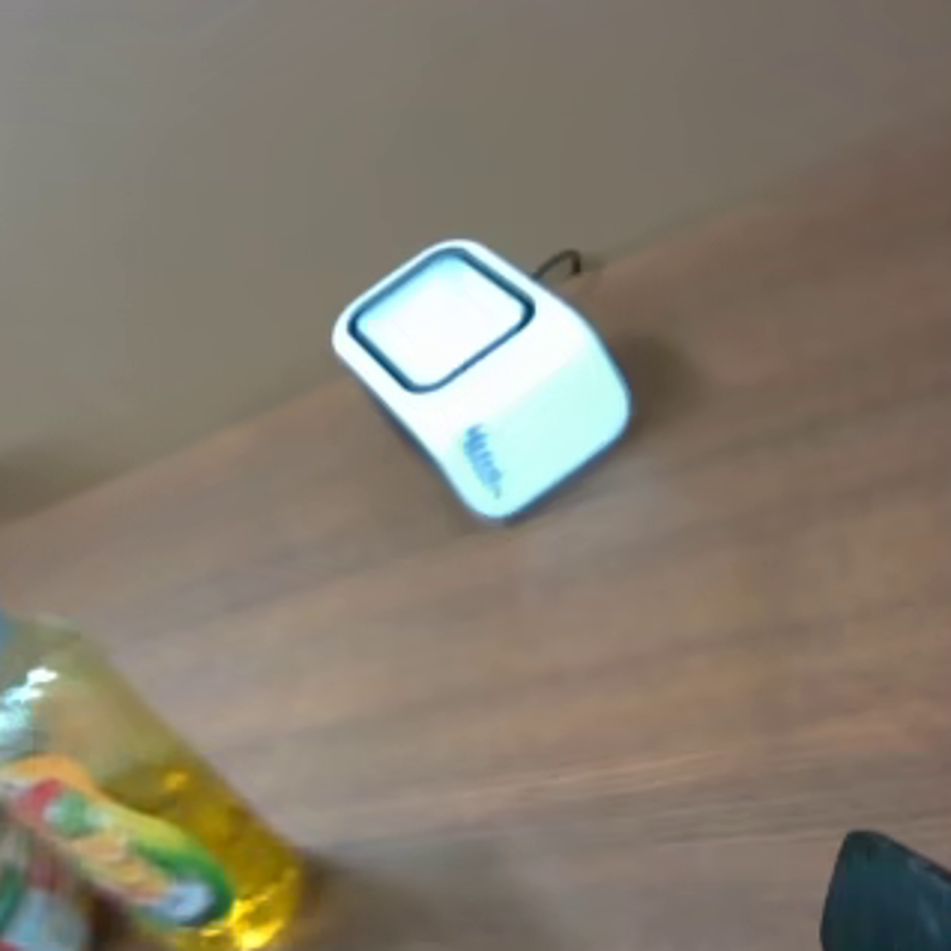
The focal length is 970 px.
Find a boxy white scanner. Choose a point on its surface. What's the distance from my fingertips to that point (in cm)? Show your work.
Where the fingertips would meet: at (355, 877), depth ≈ 9.5 cm
Boxy white scanner: at (476, 357), depth ≈ 43.4 cm
Ahead = object depth − fingertip depth = 43.4 − 9.5 = 33.9 cm
Right of the fingertips ≈ 5.3 cm
Down from the fingertips ≈ -10.8 cm
Total distance = √(ahead² + right² + down²) = √(33.9² + 5.3² + (-10.8)²) = 36.0 cm
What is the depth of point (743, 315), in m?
0.467
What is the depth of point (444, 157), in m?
0.569
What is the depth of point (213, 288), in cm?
65.8
